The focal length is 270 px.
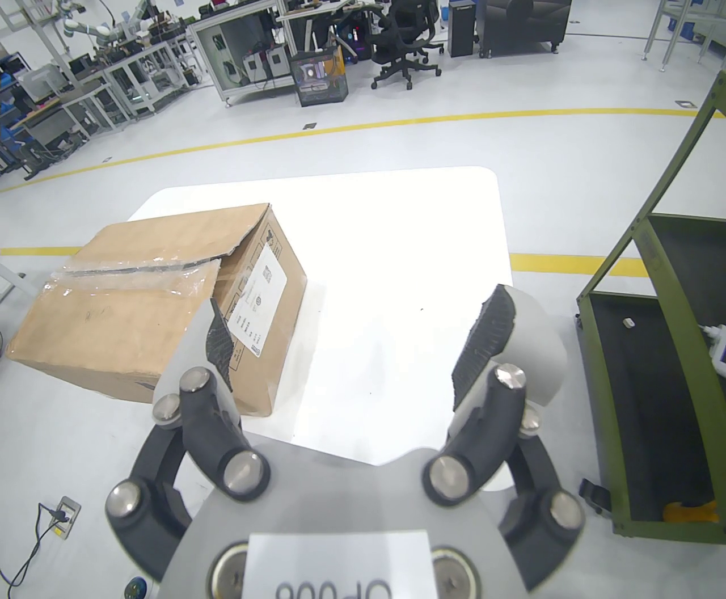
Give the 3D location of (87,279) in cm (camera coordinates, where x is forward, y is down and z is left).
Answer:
(35.2, -1.8, 35.0)

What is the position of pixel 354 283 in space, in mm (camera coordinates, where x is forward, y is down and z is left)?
(469, -15, -6)

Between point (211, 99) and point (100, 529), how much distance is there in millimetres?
4690

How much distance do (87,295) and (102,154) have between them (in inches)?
175.03

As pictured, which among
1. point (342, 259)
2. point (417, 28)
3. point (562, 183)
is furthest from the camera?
point (417, 28)

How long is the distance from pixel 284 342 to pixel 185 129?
152.60 inches

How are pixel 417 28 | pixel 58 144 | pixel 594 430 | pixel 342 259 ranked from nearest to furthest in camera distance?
pixel 342 259
pixel 594 430
pixel 417 28
pixel 58 144

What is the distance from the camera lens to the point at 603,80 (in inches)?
79.17

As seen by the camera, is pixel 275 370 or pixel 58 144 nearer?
pixel 275 370

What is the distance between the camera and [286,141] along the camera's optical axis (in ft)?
7.762

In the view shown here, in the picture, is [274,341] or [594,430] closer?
[274,341]

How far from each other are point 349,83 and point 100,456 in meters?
3.724

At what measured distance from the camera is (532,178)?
146.5 centimetres

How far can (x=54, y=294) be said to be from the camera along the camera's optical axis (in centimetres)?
34.8

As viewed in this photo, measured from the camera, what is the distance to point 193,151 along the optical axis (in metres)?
2.681

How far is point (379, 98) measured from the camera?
8.345 feet

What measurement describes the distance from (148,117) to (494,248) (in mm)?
5398

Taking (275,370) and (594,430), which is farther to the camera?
(594,430)

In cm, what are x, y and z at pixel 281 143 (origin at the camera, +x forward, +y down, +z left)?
(235.7, -130.3, 60.7)

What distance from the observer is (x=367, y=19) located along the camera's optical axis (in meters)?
3.142

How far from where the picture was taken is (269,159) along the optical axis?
7.333 feet

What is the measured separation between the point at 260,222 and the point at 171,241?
126 millimetres

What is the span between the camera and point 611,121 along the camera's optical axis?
5.420ft
